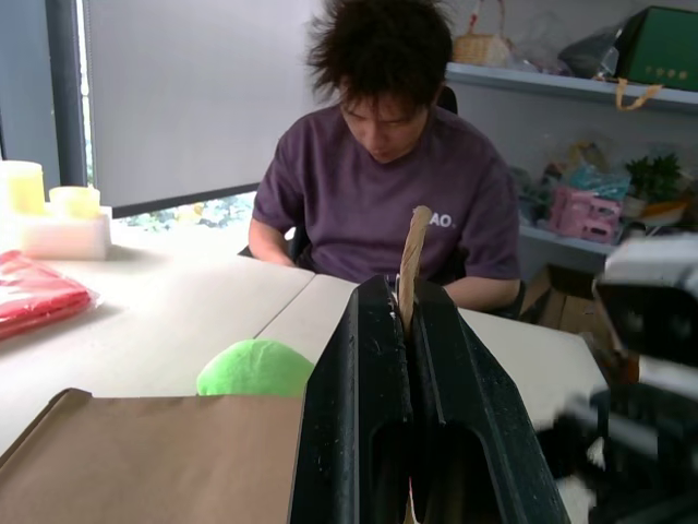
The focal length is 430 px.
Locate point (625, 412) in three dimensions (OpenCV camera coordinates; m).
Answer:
(0.106, 0.058, 0.162)

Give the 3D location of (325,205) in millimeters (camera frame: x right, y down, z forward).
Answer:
(-46, -116, 881)

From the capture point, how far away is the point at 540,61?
4.703 ft

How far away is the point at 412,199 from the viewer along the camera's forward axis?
2.687 feet

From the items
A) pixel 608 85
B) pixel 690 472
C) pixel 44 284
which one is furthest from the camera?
pixel 608 85

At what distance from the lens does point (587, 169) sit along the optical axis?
1398 mm

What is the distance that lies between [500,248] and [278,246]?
1.510 feet

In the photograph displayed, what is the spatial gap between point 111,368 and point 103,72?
775 millimetres

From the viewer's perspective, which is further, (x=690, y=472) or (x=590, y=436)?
(x=590, y=436)

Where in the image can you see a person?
[392, 176]

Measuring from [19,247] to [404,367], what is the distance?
64.3cm

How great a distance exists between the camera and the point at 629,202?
1427mm

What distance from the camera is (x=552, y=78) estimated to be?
1294 millimetres

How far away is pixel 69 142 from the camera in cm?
87.7

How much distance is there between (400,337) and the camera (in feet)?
0.232

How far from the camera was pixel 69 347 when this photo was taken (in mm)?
402

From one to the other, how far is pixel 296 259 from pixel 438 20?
56.7 centimetres
